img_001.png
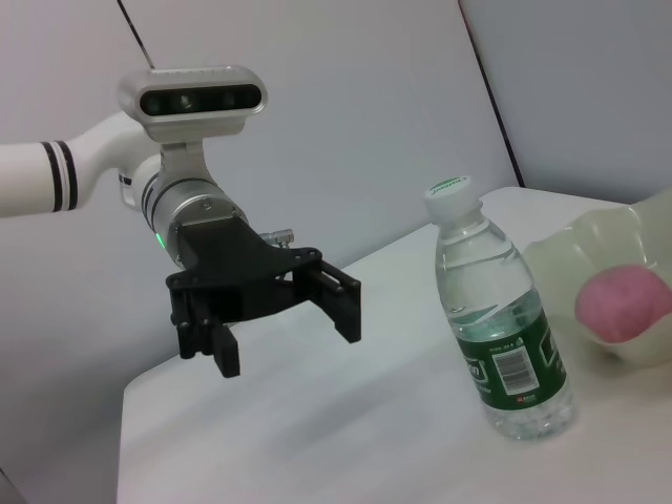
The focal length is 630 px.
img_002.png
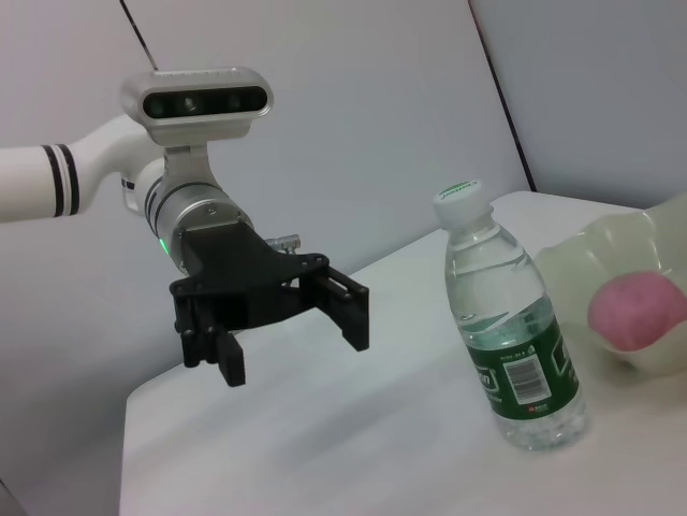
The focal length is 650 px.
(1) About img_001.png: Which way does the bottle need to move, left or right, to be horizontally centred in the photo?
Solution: left
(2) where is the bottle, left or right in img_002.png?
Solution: right
